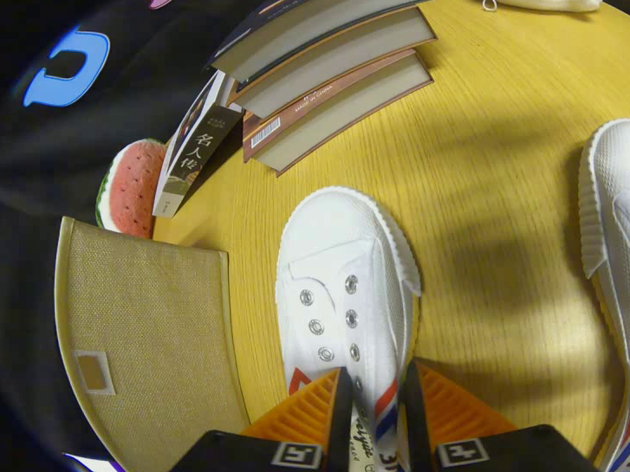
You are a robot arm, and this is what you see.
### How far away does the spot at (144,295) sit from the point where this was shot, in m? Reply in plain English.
The spot at (144,295) has a depth from the camera of 0.204 metres.

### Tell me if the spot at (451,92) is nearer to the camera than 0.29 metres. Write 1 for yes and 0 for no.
1

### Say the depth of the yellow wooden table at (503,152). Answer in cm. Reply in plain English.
The camera is separated from the yellow wooden table at (503,152) by 14.1 centimetres.

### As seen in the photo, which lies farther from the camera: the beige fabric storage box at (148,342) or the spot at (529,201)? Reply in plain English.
Given the beige fabric storage box at (148,342) and the spot at (529,201), the farther one from the lens is the beige fabric storage box at (148,342).

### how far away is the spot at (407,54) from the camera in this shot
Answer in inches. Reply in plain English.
In camera coordinates, the spot at (407,54) has a depth of 6.3 inches.

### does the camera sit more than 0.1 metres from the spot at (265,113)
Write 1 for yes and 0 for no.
1

